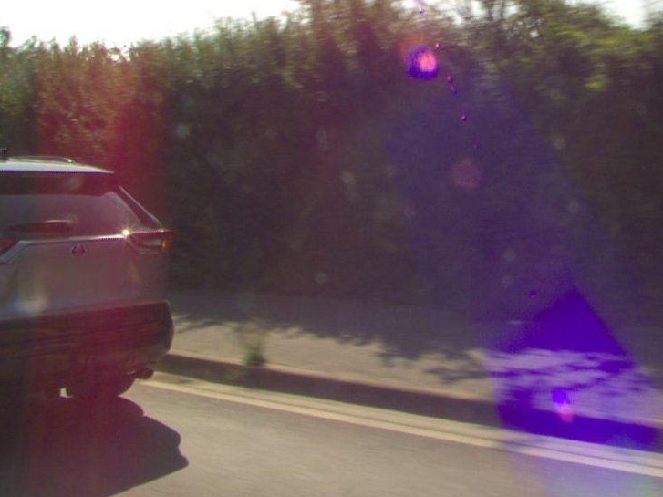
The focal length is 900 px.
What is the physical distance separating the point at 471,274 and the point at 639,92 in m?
2.42

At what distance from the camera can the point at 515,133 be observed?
8870 millimetres

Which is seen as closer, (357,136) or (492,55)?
(492,55)

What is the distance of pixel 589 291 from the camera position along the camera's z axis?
8.12m

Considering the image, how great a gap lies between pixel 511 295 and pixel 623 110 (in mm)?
2011

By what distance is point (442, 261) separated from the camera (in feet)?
30.9

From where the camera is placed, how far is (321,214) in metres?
10.4

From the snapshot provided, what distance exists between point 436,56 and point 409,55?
1.00 feet

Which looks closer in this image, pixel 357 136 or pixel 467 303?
pixel 467 303

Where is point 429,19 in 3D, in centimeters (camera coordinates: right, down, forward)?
(115, -259, 1036)

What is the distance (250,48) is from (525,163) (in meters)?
3.88

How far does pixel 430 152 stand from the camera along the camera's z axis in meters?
9.36

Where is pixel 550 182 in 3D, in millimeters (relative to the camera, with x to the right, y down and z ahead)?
(2097, -596, 8366)

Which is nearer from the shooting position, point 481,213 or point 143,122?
point 481,213

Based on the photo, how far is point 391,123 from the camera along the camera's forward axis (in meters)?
9.73

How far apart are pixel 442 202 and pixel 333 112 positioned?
171 centimetres

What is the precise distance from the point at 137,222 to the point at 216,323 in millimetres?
827

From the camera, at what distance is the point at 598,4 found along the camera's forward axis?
880 centimetres

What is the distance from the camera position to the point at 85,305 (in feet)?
15.8

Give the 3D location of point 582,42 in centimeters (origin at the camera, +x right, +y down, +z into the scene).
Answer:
(253, -200, 869)

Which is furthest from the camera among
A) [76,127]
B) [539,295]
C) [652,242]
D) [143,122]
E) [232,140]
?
[76,127]

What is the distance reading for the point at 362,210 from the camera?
33.5 ft

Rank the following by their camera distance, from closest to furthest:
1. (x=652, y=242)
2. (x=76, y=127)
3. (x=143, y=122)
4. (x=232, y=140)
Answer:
(x=652, y=242), (x=232, y=140), (x=143, y=122), (x=76, y=127)
